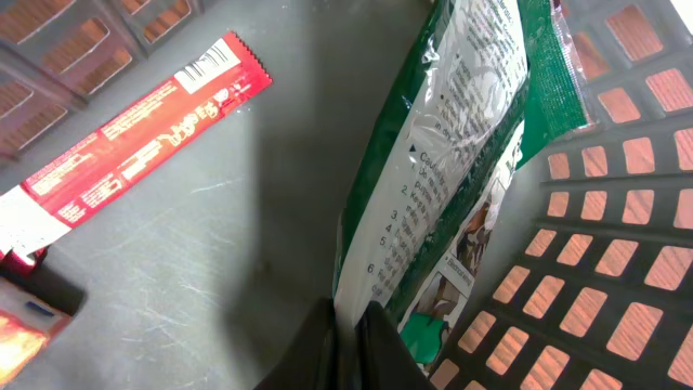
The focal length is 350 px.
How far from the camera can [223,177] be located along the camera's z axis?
0.615ft

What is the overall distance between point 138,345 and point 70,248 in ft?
0.185

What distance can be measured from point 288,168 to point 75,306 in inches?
4.83

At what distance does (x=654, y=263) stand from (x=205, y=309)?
0.219 meters

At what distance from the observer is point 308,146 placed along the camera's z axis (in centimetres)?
20.0

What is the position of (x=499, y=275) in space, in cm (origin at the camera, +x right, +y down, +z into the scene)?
(9.5, 5.1, 22.2)

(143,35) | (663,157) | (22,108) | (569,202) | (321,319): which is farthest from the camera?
(569,202)

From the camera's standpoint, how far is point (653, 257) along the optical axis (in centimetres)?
16.6

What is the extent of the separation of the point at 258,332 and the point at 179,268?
0.053 m

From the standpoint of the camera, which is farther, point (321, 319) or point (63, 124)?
point (63, 124)

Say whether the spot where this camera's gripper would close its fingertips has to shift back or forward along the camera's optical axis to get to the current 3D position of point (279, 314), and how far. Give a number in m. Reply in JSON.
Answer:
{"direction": "forward", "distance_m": 0.097}

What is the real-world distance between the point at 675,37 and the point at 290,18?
0.609ft

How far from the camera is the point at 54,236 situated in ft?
0.525

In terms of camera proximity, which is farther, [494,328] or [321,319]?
[494,328]

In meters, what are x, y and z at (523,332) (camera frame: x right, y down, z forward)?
(0.093, 0.073, 0.186)

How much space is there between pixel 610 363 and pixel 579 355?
12 mm

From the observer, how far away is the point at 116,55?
15.1cm

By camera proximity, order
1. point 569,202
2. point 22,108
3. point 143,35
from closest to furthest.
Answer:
point 22,108 → point 143,35 → point 569,202

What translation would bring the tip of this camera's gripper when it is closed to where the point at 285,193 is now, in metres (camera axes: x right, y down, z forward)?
(-0.035, -0.035, 0.101)

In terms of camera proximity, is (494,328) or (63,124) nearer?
(63,124)

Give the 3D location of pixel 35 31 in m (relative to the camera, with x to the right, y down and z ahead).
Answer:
(-0.102, -0.053, 0.113)

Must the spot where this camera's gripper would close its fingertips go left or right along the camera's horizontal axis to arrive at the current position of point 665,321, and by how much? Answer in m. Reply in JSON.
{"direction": "right", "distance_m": 0.133}

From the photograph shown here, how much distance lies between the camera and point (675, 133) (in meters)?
0.171

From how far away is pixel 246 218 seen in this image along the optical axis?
0.190 metres

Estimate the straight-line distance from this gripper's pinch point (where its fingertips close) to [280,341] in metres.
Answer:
0.112

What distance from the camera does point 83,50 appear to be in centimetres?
13.5

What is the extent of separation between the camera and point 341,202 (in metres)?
0.204
